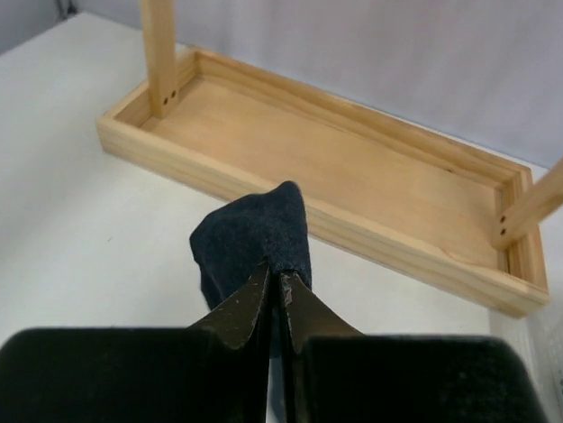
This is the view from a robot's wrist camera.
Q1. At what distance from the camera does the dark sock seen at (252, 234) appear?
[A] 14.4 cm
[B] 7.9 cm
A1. A

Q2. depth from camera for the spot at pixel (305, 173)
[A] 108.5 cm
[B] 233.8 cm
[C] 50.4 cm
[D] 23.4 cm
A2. C

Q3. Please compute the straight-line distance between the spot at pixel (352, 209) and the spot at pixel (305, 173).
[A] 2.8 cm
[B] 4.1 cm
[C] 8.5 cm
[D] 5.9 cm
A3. C

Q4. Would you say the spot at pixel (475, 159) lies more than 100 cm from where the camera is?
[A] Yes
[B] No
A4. B

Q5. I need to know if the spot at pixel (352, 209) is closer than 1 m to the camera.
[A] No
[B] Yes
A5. B

